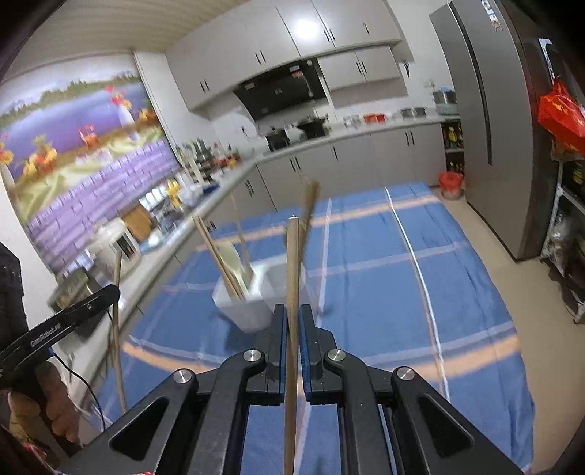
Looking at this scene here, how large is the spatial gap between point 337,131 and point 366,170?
0.520m

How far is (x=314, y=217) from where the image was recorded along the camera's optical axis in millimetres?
647

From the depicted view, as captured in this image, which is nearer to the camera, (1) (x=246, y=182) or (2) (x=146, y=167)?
(2) (x=146, y=167)

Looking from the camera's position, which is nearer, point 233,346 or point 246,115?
point 233,346

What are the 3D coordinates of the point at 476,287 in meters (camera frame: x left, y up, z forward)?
(-0.311, -0.057, 0.272)

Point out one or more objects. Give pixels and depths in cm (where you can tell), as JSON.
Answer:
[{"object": "white utensil holder", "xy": [249, 311], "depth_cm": 35.0}, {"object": "white spoon", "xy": [230, 256], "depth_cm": 38.5}, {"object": "tilted wooden-handled utensil", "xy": [307, 208]}, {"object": "similar wooden stick", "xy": [293, 256]}]

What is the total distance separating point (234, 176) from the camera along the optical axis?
1.897 m

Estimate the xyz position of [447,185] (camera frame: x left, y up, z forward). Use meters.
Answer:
(-1.519, 0.644, 1.686)

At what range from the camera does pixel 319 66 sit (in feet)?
5.716

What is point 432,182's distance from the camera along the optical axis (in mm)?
1940

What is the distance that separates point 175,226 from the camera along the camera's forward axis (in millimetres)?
1293

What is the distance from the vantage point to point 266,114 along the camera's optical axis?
2.240 m

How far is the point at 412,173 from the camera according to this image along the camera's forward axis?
1.945 m

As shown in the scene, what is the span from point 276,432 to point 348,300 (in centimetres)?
24.4

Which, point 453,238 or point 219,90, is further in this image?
point 219,90

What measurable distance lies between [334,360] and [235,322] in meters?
0.329

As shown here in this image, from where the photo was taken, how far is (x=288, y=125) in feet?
7.744

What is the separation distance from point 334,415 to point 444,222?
1.486 ft
